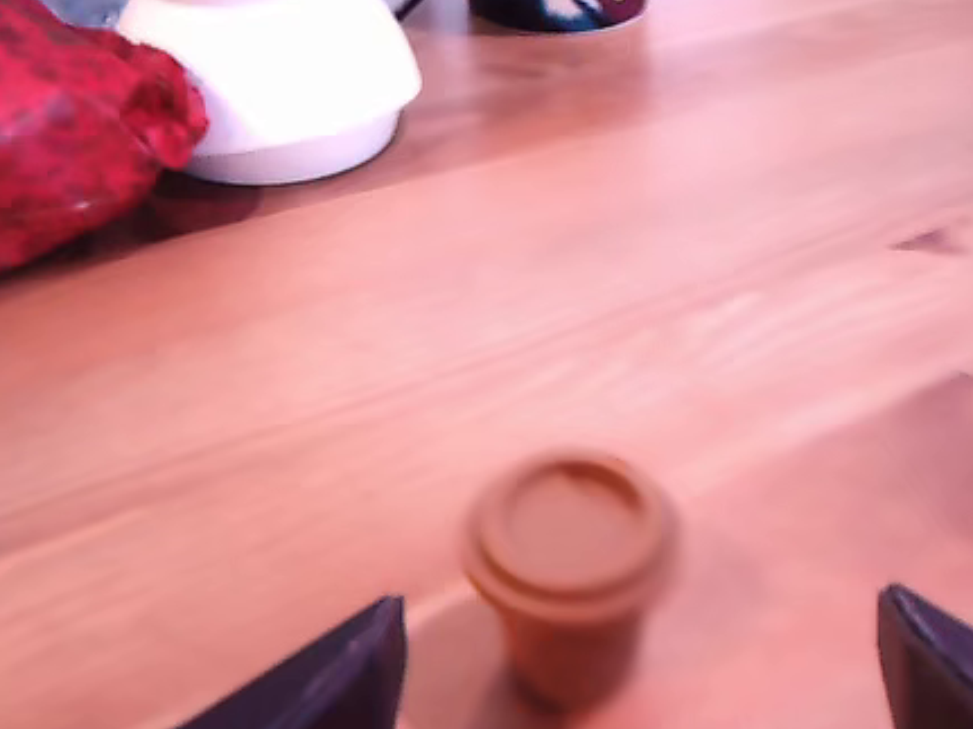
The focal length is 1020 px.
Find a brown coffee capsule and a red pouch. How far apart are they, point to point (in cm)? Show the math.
Brown coffee capsule: pixel (572, 533), depth ≈ 13.9 cm
Red pouch: pixel (25, 127), depth ≈ 21.9 cm
Gap in the image plane ≈ 14.1 cm
Depth gap = 21.9 - 13.9 = 8.0 cm
Total distance = √(gap in the image plane² + depth gap²) = √(14.1² + 8.0²) = 16.2 cm
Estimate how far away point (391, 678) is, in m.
0.122
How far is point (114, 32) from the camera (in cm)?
25.1
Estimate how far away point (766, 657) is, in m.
0.161
